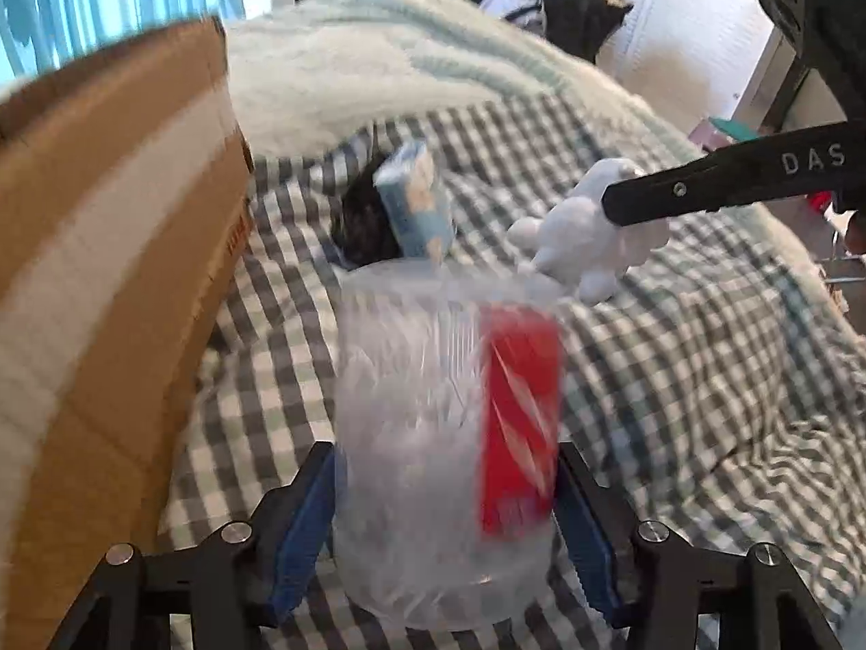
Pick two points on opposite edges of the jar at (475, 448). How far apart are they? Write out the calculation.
Physical size ≈ 5.6 cm
Edge pixels: (336, 444), (557, 451)
Size in pixels = √((557 - 336)² + (451 - 444)²) = 221 px
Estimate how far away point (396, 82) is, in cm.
34.1
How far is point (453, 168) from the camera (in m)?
0.315
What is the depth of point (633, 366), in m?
0.218
